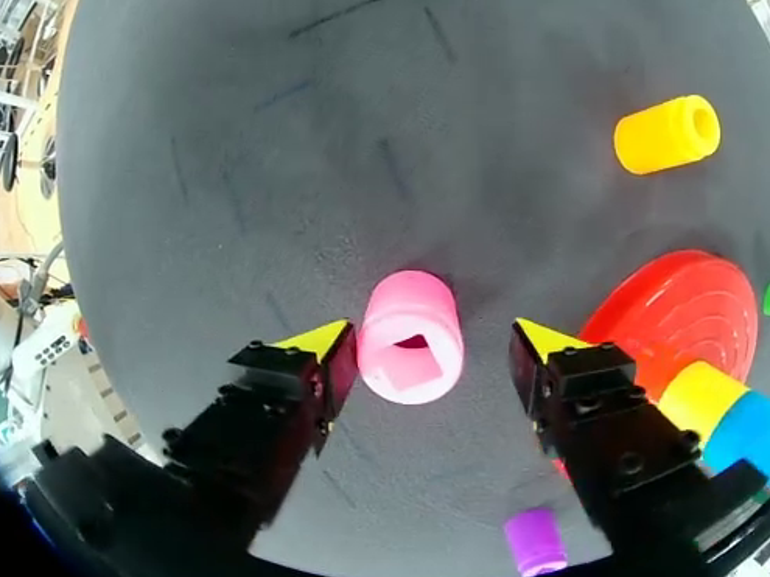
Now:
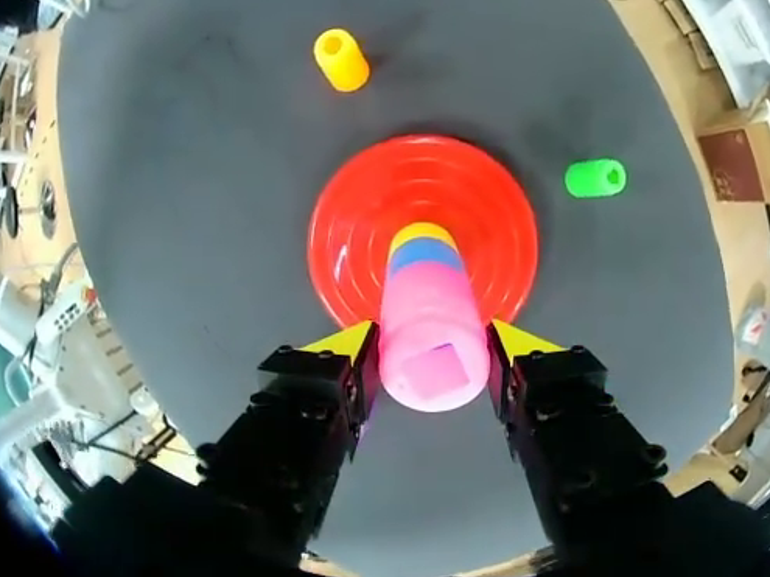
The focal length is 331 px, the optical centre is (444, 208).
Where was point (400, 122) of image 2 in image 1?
[689, 231]
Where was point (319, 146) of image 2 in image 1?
[599, 250]
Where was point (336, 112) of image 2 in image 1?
[627, 201]
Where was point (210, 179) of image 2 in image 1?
[369, 267]
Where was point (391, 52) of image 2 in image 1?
hidden
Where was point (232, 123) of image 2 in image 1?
[435, 169]
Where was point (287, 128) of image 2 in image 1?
[551, 208]
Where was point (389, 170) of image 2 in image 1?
[696, 304]
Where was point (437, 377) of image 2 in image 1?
moved
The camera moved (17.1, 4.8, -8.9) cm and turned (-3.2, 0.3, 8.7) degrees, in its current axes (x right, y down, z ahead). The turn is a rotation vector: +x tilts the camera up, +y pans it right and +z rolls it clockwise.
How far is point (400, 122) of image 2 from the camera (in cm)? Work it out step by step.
Match in image 1: (689, 231)
Lens distortion: too large to triangulate
Depth by eye: about 23.9 cm
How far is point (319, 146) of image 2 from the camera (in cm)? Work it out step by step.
Match in image 1: (599, 250)
Lens distortion: too large to triangulate
Depth by eye: about 23.7 cm
